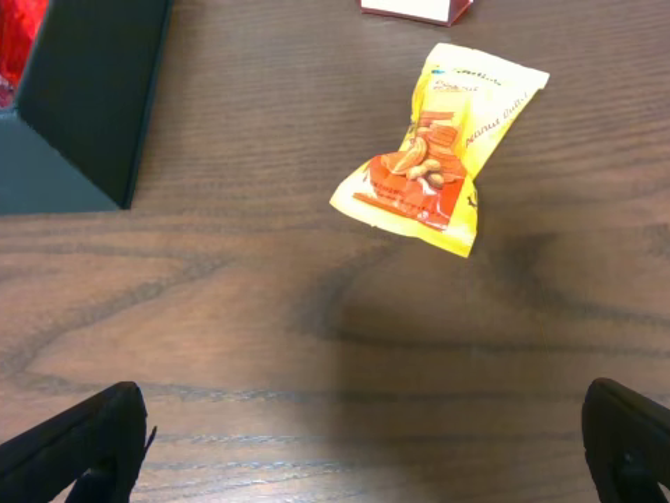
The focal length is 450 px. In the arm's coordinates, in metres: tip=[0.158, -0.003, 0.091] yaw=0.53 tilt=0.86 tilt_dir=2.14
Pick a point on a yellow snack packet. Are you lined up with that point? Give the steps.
Yellow snack packet: pixel (409, 190)
Where the gripper would land if it went straight down: (369, 435)
Error right in the image ≈ 0.018 m
Error up in the image ≈ 0.097 m
Image right, in the arm's axes = (cos(yaw), sin(yaw)) = (cos(0.53), sin(0.53)) = (0.863, 0.506)
Image up, in the arm's axes = (-sin(yaw), cos(yaw)) = (-0.506, 0.863)
Move = error right × image right + error up × image up = 0.018 × (0.863, 0.506) + 0.097 × (-0.506, 0.863) = (-0.034, 0.093) m
Goal = tip + move = (0.158, -0.003) + (-0.034, 0.093) = (0.124, 0.090) m
Length of the move = √((-0.034)² + 0.093²) = 0.099 m
Lined up (within 0.02 m)? 0.099 ≥ 0.02, so no
